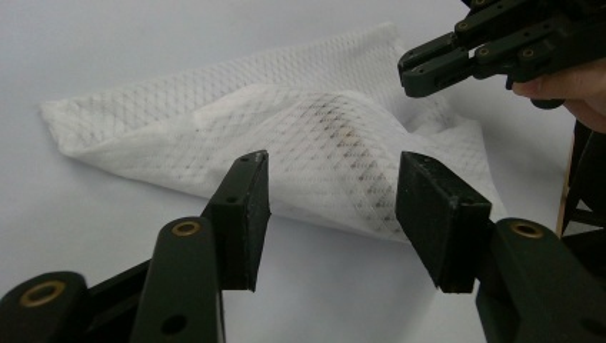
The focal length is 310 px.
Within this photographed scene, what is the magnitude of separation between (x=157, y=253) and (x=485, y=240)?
7.5 centimetres

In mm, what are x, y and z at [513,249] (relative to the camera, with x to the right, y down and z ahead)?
(44, 16, 64)

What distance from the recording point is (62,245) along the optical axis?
0.140 m

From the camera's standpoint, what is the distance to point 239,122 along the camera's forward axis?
18.6cm

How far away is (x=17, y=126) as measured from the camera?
15.1 cm

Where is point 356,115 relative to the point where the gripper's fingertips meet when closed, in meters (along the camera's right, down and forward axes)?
(0.021, -0.035, 0.067)

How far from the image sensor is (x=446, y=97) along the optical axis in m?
0.292

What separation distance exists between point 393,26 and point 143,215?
277 millimetres

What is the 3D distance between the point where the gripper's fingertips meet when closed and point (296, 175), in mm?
59

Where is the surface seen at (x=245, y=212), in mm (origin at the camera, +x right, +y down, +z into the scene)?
(-14, 10, 77)

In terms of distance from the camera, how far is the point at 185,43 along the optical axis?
207mm

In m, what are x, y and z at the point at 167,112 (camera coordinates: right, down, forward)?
(-0.080, -0.035, 0.183)

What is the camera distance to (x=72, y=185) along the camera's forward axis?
5.94 inches

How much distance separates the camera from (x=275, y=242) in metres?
0.180

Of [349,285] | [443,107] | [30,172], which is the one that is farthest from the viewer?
[443,107]

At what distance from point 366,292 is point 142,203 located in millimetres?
138

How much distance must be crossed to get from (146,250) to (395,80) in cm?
23.4

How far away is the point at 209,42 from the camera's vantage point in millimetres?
216

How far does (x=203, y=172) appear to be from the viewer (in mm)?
170

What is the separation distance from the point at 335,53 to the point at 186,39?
118 millimetres

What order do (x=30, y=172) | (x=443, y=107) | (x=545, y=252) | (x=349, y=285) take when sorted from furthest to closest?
1. (x=443, y=107)
2. (x=349, y=285)
3. (x=30, y=172)
4. (x=545, y=252)

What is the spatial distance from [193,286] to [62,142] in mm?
148

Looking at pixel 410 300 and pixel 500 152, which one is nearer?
pixel 410 300

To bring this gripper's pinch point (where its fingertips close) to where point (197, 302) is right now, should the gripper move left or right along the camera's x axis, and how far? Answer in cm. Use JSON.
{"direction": "left", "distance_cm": 2.8}

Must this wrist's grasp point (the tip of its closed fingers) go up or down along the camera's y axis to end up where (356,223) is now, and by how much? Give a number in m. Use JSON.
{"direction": "down", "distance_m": 0.026}

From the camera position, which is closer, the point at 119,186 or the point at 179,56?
the point at 119,186

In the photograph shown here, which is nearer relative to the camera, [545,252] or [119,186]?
[545,252]
